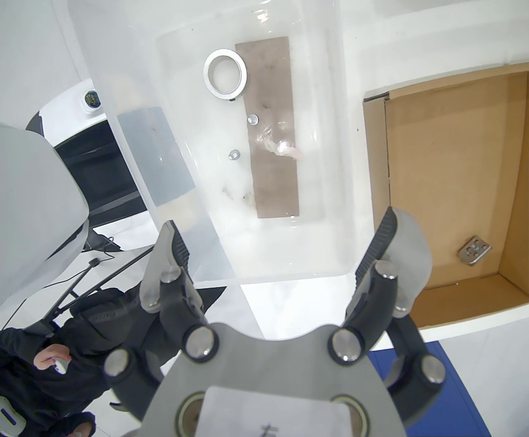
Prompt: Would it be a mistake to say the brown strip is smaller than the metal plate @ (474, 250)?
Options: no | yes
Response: yes

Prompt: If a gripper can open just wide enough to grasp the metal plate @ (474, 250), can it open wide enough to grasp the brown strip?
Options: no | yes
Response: no

